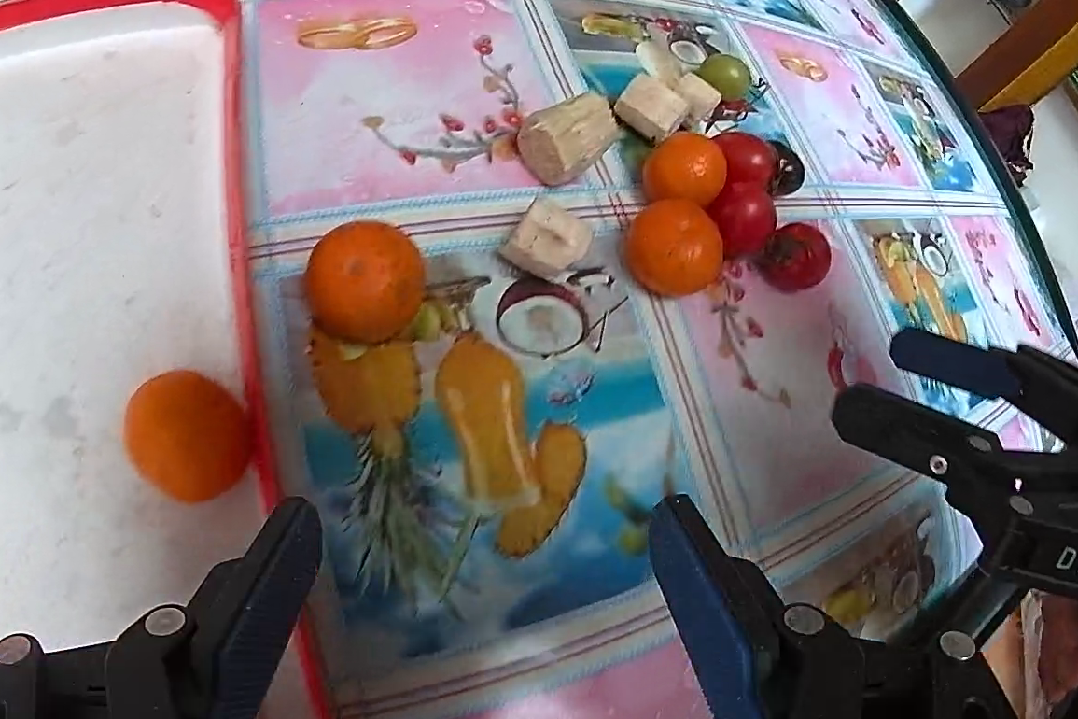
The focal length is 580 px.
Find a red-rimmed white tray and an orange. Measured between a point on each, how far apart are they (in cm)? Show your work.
Red-rimmed white tray: at (17, 227), depth ≈ 14.9 cm
Orange: at (364, 274), depth ≈ 15.6 cm
Offset across the image ≈ 13.2 cm
Depth offset = 15.6 - 14.9 = 0.7 cm
Straight-line distance = √(offset across the image² + depth offset²) = √(13.2² + 0.7²) = 13.2 cm
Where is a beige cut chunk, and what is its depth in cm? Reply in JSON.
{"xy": [561, 138], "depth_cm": 19.4}
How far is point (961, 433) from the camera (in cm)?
11.2
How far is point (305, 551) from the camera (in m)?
0.100
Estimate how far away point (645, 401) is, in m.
0.196
